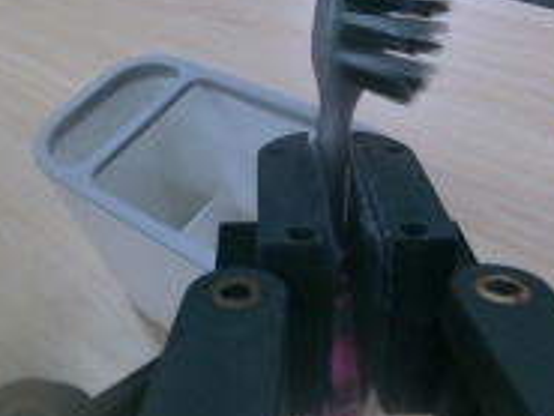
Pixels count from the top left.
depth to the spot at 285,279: 8 cm.
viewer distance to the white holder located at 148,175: 29 cm.
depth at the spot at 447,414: 8 cm.
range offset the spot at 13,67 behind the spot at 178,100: 22 cm.
